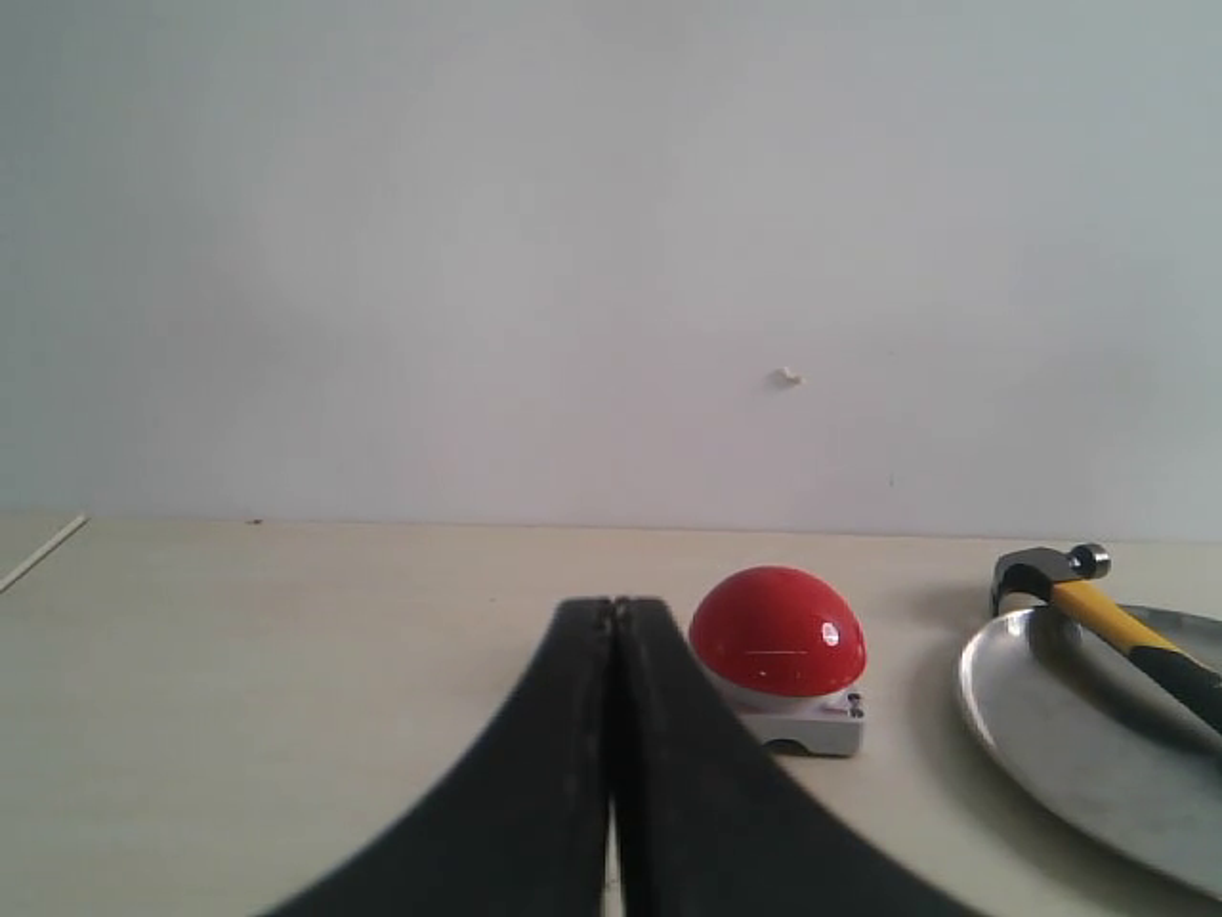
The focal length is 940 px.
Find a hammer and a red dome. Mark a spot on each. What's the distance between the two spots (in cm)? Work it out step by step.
Hammer: at (1058, 577), depth ≈ 55.7 cm
Red dome: at (774, 629), depth ≈ 45.1 cm
Offset in the image plane ≈ 18.5 cm
Depth offset = 55.7 − 45.1 = 10.6 cm
Total distance = √(offset in the image plane² + depth offset²) = √(18.5² + 10.6²) = 21.3 cm
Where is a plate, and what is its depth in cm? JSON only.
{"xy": [1072, 721], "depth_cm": 48.9}
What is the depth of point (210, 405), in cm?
63.9
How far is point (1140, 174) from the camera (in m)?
0.575
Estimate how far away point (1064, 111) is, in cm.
56.0
